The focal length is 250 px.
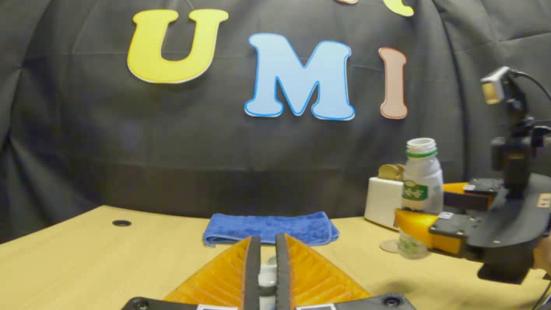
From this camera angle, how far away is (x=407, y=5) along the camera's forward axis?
1.006 meters

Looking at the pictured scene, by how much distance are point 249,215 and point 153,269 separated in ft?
1.451

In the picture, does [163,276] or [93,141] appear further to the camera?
[93,141]

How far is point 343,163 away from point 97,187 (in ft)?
3.054

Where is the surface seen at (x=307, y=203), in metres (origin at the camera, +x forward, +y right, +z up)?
(0.874, 0.114, -0.201)

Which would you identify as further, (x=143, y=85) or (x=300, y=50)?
(x=300, y=50)

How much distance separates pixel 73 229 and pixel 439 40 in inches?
70.39

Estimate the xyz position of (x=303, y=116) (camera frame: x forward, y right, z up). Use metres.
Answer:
(0.861, 0.098, 0.155)

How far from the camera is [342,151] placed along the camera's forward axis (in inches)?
35.00

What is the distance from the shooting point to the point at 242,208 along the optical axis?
0.840 meters

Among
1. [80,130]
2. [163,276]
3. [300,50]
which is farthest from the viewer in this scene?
[300,50]

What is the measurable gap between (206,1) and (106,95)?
596mm

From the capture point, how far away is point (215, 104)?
80.7 cm

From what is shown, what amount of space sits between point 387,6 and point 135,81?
4.147 feet

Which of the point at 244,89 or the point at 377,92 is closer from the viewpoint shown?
the point at 244,89

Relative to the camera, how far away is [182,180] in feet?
2.628

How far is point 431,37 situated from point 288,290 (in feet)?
4.692

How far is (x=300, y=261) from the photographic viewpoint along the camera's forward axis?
0.098 m

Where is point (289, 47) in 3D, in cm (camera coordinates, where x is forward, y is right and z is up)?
(85.8, 5.6, 45.9)

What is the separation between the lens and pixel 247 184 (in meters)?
0.834

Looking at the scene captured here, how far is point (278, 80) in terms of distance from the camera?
84.7 centimetres

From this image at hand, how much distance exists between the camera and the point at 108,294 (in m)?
0.295

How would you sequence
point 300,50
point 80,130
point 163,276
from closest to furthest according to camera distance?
point 163,276, point 80,130, point 300,50
